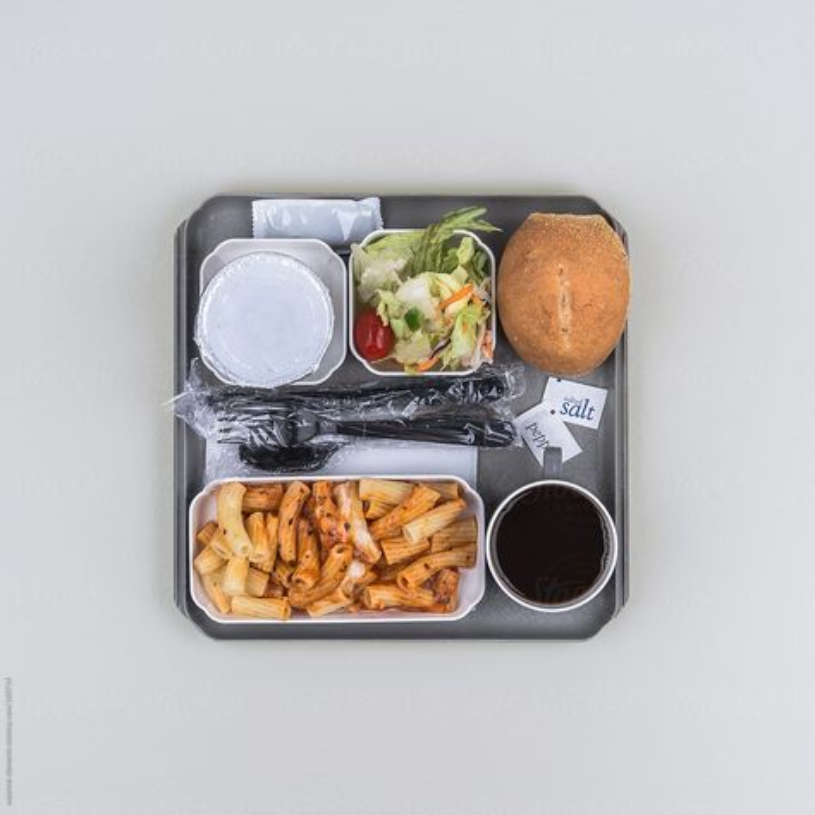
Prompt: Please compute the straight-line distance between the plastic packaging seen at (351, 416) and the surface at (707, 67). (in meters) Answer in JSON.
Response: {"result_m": 0.31}

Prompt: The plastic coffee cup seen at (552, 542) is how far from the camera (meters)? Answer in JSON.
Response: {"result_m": 0.98}

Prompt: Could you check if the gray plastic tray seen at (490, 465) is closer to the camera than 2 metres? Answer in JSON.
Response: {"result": true}

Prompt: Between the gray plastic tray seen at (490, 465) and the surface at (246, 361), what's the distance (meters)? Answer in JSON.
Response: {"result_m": 0.16}

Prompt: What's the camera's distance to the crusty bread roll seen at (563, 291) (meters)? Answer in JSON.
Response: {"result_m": 0.96}

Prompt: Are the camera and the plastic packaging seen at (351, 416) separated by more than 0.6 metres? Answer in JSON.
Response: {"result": true}

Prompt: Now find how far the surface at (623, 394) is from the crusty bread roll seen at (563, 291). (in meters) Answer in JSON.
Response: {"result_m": 0.09}

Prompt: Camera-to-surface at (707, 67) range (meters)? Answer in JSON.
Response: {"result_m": 1.05}

